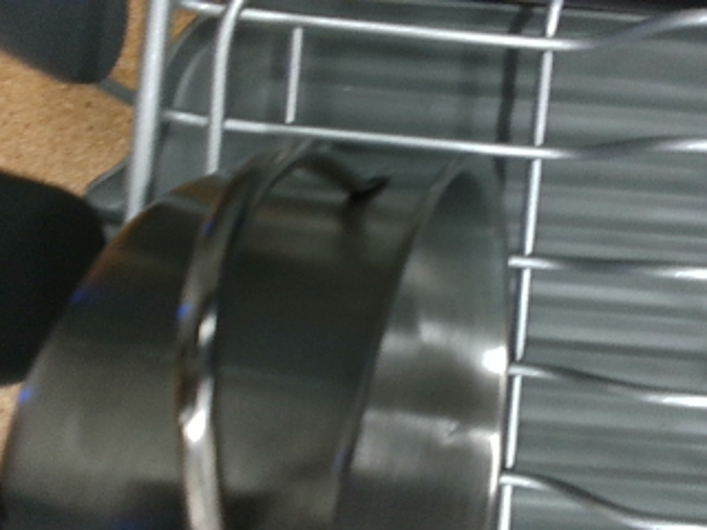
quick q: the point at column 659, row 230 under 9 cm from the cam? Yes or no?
no
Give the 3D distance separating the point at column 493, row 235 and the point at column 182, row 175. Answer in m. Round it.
about 0.11 m
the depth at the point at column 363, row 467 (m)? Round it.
about 0.16 m
